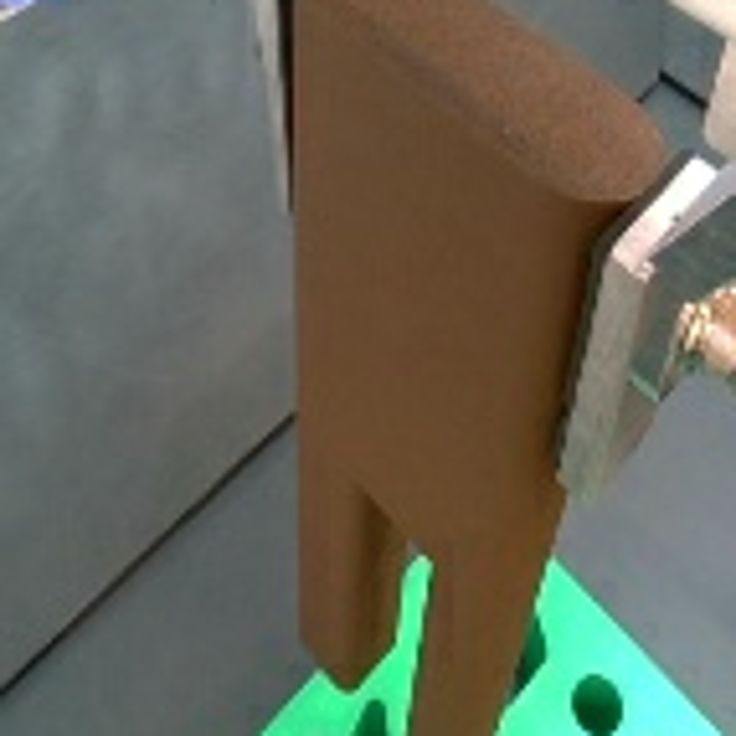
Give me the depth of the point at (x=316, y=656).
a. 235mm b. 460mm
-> a
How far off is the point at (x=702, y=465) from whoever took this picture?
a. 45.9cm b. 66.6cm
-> a
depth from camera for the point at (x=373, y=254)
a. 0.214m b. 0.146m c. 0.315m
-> b
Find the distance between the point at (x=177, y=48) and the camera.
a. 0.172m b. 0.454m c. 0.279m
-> b
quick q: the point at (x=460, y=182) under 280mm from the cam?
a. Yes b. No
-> a
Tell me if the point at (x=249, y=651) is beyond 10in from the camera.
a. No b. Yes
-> b
